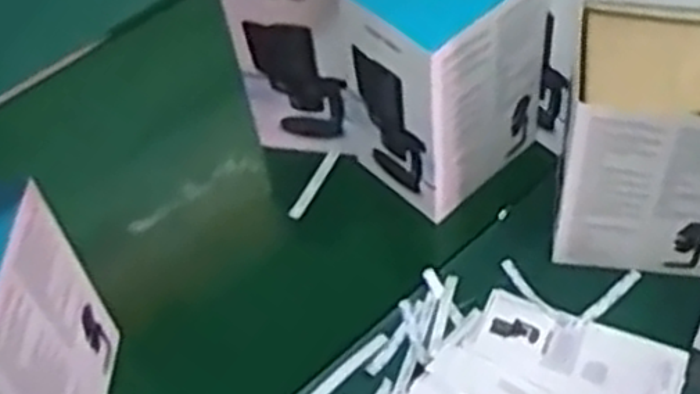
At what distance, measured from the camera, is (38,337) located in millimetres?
733

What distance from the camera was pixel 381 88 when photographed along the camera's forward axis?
866 millimetres

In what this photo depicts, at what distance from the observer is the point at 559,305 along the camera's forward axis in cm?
87.5

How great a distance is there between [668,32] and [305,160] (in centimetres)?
41.3

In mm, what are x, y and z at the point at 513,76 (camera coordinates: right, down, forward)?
(153, -111, 883)

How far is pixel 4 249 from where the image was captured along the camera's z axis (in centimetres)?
68.4

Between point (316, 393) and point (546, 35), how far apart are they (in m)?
0.384

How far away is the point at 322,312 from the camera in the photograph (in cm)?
158.9

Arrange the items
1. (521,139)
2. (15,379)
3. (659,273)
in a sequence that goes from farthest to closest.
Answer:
1. (521,139)
2. (659,273)
3. (15,379)

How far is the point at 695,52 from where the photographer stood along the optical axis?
0.755 m

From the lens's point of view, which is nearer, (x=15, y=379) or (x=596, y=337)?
(x=15, y=379)

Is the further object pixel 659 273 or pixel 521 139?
pixel 521 139

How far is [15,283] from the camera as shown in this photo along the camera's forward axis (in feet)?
2.284

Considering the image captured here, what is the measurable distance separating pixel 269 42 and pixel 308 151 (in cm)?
14.6

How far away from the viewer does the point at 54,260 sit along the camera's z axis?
76.4 cm

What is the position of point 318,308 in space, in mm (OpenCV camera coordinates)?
(-50, 183, 1591)

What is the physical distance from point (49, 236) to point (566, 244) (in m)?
0.443

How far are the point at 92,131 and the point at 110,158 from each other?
48 millimetres

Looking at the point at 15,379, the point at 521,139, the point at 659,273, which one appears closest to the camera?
the point at 15,379

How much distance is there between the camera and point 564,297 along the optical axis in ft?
2.882

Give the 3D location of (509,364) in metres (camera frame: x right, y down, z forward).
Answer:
(0.138, 0.144, 0.823)

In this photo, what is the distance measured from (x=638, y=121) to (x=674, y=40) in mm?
89

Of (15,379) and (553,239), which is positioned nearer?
(15,379)
